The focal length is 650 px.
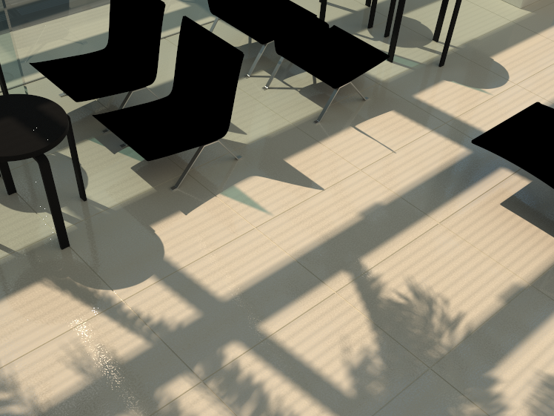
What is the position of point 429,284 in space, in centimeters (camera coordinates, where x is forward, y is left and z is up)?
(443, -105, -52)

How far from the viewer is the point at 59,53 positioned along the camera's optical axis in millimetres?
6102

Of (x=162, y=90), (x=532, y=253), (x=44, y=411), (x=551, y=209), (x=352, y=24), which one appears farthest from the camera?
(x=352, y=24)

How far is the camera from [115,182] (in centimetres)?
505

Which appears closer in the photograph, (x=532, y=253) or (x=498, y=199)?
(x=532, y=253)

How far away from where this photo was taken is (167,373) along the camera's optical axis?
12.2 ft

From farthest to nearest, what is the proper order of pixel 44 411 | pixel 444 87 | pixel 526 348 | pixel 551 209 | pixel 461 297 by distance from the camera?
pixel 444 87 → pixel 551 209 → pixel 461 297 → pixel 526 348 → pixel 44 411

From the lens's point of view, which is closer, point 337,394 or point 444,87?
point 337,394

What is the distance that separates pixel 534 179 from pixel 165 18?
3.80 m

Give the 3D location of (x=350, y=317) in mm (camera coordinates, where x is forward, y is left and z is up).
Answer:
(4147, -480, -707)

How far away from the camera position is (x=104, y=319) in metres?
4.01

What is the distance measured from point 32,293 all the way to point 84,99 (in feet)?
5.78

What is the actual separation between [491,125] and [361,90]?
1.23 metres

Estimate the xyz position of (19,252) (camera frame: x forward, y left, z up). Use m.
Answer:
(4.41, 1.74, -0.30)

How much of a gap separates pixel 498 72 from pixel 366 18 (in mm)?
1584

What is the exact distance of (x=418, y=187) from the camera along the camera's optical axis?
5.26 m

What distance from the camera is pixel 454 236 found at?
4834mm

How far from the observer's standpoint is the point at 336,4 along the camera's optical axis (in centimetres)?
768

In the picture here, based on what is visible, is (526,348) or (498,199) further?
(498,199)

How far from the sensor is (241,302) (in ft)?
13.7

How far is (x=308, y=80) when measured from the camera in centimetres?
640

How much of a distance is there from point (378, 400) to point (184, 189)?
2.28 metres

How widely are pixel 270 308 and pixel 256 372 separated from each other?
520 mm
